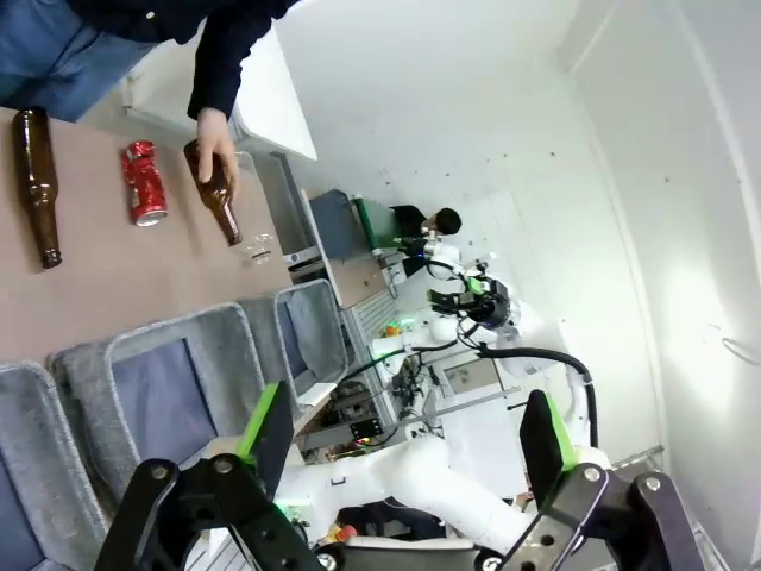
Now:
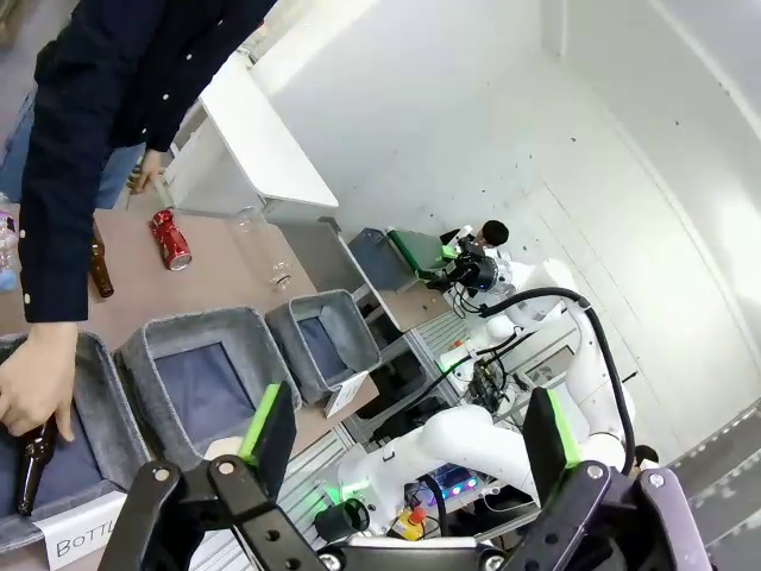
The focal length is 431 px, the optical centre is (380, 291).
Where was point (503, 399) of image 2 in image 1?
[418, 392]
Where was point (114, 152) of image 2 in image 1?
[102, 42]
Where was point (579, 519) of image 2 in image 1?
on the gripper
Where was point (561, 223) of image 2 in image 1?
[515, 230]
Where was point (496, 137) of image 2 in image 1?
[477, 126]
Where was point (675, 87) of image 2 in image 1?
[681, 150]
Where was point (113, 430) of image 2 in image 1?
[58, 494]
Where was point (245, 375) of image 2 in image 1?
[208, 382]
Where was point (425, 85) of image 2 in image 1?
[428, 52]
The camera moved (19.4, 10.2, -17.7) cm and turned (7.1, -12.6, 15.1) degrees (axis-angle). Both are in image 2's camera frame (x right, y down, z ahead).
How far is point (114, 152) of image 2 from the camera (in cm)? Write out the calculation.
Same point in image 1: (102, 42)
Lens distortion: too large to triangulate
Depth by eye ≈ 78.4 cm
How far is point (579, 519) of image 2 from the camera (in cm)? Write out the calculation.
Same point in image 1: it moves with the camera, so can't triangulate
Depth by eye ≈ 7.5 cm
